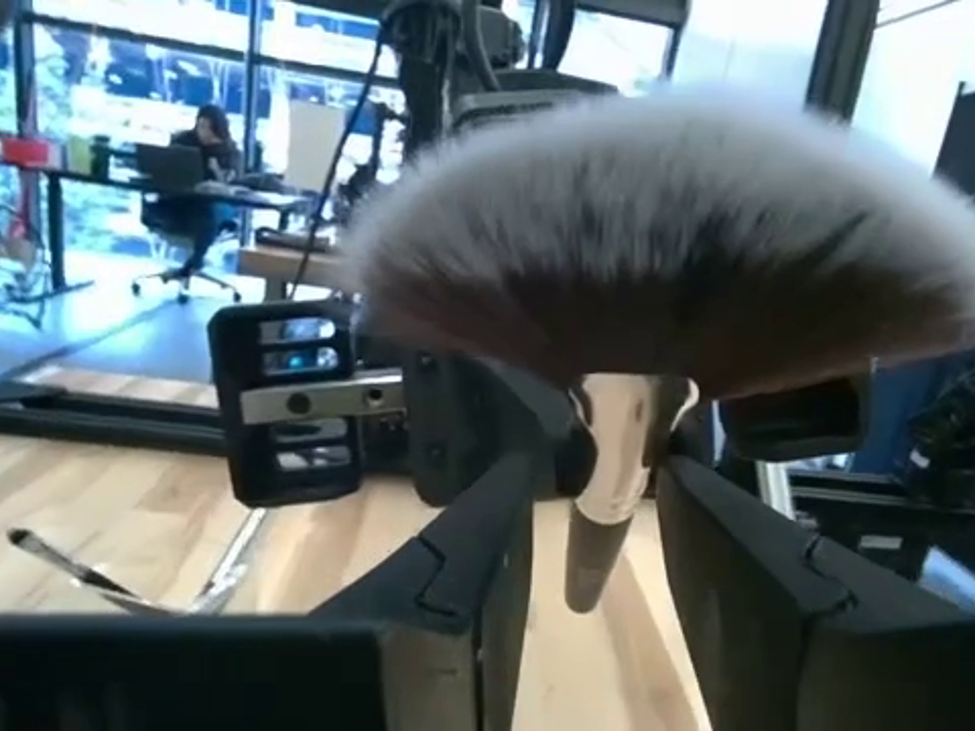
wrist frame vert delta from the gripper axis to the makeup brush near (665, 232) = 4.4 centimetres up.
